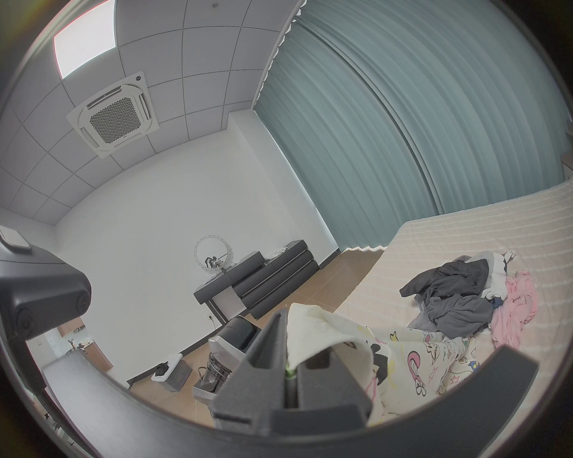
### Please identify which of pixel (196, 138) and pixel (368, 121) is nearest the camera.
pixel (368, 121)

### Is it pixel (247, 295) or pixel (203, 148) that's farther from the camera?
pixel (203, 148)

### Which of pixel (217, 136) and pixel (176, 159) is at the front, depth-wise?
pixel (176, 159)

